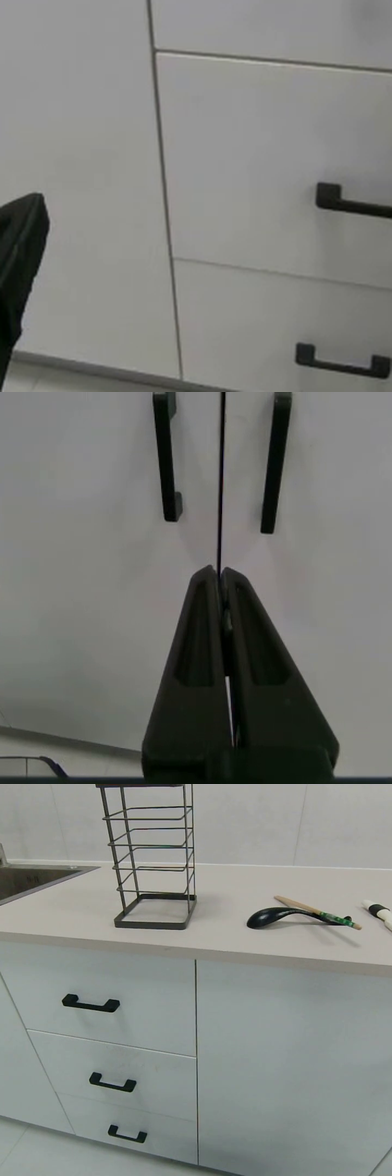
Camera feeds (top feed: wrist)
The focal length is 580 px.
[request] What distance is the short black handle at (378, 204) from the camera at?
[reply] approx. 17.5 in
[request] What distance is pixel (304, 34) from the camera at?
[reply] approx. 15.8 in
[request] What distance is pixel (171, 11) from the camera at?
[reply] approx. 16.4 in
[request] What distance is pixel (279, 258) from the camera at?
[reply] approx. 20.5 in
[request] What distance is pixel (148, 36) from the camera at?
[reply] approx. 17.0 in
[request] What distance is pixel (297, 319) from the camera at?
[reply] approx. 22.1 in
